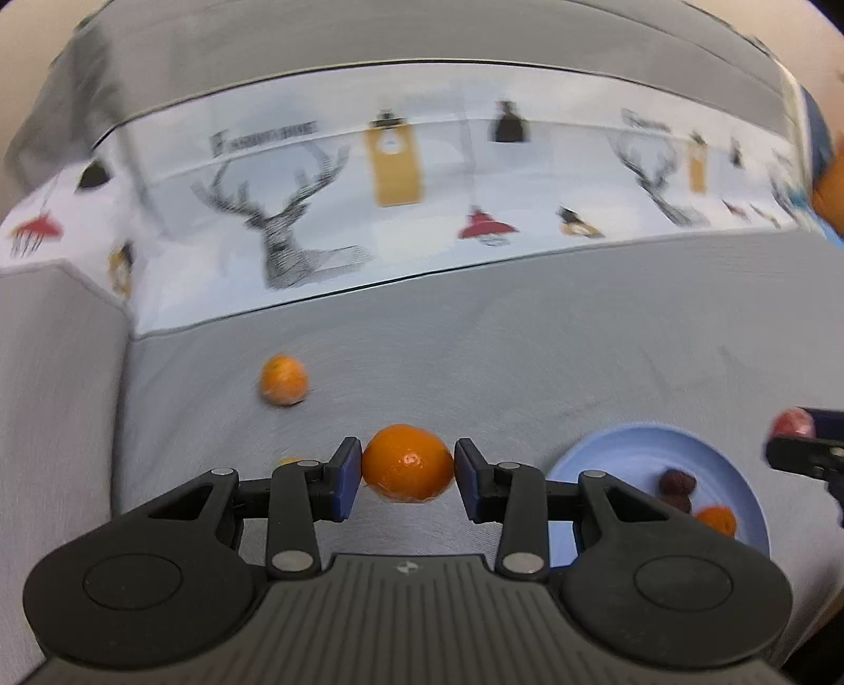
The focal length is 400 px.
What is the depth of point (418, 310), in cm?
38.5
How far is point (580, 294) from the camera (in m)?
0.40
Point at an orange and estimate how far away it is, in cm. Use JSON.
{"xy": [408, 462], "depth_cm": 14.5}
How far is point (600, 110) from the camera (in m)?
0.48
